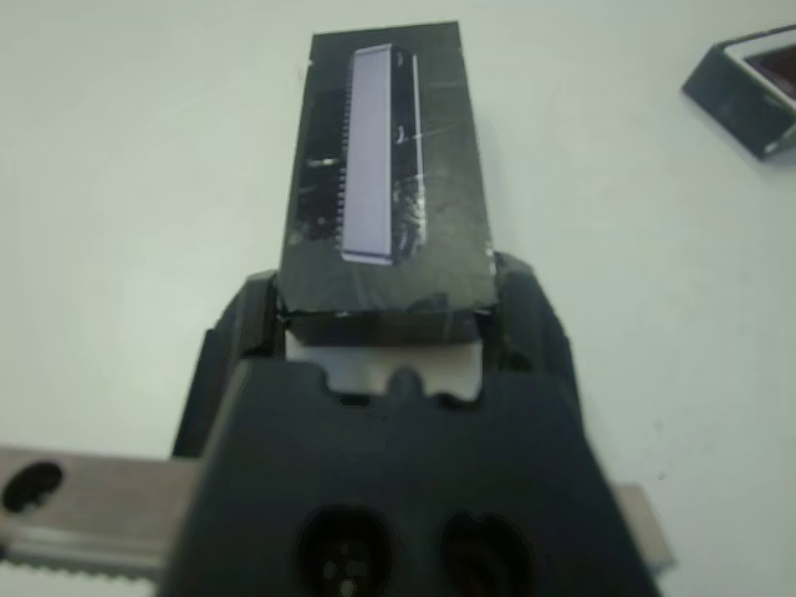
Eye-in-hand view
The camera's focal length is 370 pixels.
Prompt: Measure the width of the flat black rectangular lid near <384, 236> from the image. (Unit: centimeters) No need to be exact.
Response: ~5 cm

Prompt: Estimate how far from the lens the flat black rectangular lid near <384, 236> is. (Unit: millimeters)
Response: ~94 mm

